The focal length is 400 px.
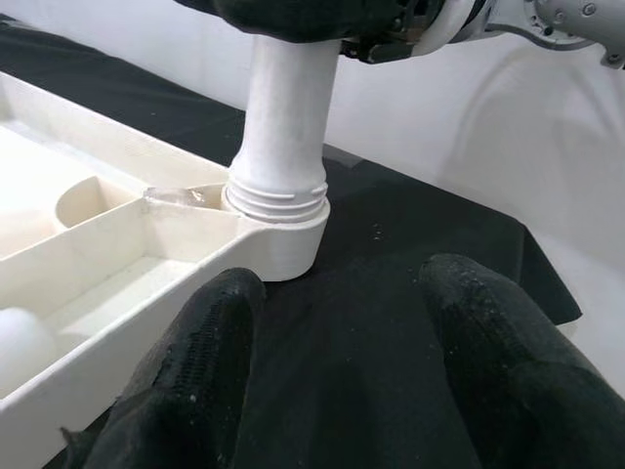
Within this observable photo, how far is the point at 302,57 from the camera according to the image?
18.3 centimetres

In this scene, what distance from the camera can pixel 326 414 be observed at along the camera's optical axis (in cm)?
18.1

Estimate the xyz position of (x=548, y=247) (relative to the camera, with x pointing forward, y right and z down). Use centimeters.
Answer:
(40.8, 23.7, 1.4)

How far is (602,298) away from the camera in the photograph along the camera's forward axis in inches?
15.79

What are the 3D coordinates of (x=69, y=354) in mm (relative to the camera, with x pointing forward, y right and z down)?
(128, -81, 39)

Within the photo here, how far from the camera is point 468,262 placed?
0.287 ft

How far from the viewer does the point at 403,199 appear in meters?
0.377

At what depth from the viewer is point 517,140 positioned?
0.380 meters

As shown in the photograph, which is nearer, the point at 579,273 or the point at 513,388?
the point at 513,388

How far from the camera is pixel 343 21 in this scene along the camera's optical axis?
162 millimetres

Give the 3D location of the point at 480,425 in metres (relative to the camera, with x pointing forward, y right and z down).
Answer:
(0.068, 0.028, 0.033)

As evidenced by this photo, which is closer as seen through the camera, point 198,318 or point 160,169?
point 198,318

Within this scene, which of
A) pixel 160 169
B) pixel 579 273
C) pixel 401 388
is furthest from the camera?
pixel 579 273

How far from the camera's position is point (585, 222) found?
381 mm

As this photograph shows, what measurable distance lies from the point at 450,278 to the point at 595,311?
420mm

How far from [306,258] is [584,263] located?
314 millimetres

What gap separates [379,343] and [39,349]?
0.159 m

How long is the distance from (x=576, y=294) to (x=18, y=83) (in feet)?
1.801

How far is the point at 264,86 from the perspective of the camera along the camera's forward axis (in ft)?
0.636

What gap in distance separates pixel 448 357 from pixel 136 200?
178 mm

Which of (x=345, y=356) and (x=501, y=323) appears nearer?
(x=501, y=323)

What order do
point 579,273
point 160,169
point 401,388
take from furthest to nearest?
point 579,273
point 160,169
point 401,388

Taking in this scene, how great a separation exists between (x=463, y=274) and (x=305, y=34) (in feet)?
0.404
